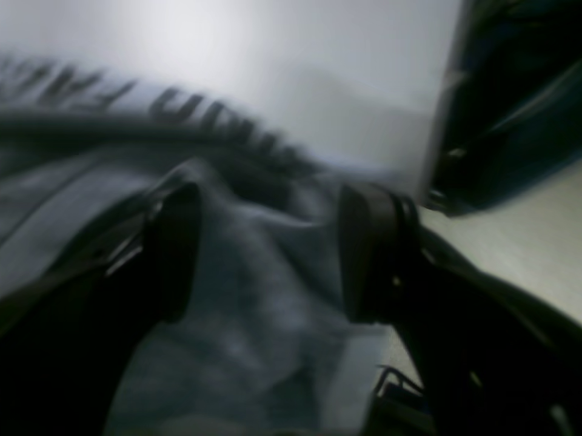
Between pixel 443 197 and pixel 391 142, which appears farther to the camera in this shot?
pixel 443 197

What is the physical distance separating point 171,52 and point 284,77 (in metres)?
0.092

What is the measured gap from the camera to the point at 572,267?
43.85 inches

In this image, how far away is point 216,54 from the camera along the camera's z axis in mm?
266

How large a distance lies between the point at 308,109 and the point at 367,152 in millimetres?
57

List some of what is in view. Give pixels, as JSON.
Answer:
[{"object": "T-shirt", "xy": [260, 291]}]

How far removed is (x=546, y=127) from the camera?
0.840 metres

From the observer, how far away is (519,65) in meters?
0.862

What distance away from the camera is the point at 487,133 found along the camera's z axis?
1030 mm

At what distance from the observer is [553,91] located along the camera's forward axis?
0.828 m

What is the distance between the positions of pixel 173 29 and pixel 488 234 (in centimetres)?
114.3

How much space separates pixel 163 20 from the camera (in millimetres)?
268

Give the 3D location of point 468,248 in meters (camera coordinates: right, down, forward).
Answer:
(0.568, 0.099, 1.076)

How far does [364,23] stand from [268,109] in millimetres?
136

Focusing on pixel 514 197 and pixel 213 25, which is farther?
pixel 514 197

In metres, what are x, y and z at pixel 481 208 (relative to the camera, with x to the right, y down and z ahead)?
(0.620, -0.032, 1.093)

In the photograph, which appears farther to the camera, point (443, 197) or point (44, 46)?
point (443, 197)

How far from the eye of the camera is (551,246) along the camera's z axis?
1.126 meters
